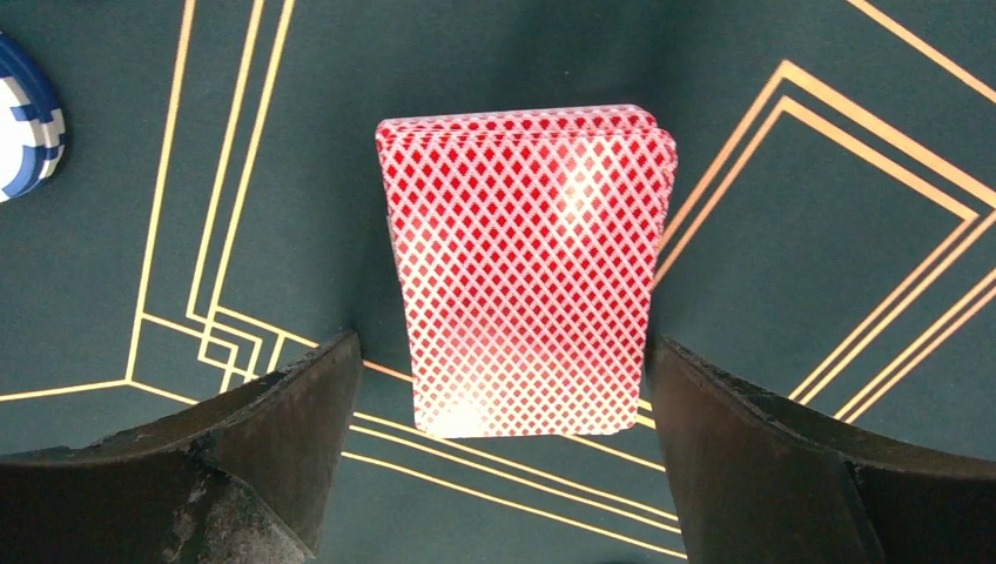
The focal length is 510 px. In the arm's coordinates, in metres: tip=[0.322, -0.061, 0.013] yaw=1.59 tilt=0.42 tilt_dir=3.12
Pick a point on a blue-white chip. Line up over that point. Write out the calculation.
Blue-white chip: at (32, 123)
Where the gripper would land: (502, 346)
Offset right in the image ≈ -0.104 m
Offset up in the image ≈ 0.063 m
Image right, in the arm's axes = (cos(yaw), sin(yaw)) = (cos(1.59), sin(1.59)) = (-0.019, 1.000)
Image up, in the arm's axes = (-sin(yaw), cos(yaw)) = (-1.000, -0.019)
Move = offset right · image right + offset up · image up = -0.104 · (-0.019, 1.000) + 0.063 · (-1.000, -0.019) = (-0.061, -0.105) m
Goal = tip + move = (0.322, -0.061) + (-0.061, -0.105) = (0.261, -0.166) m
Distance to move = √((-0.061)² + (-0.105)²) = 0.121 m
Lined up already (within 0.02 m)? 0.121 ≥ 0.02, so no
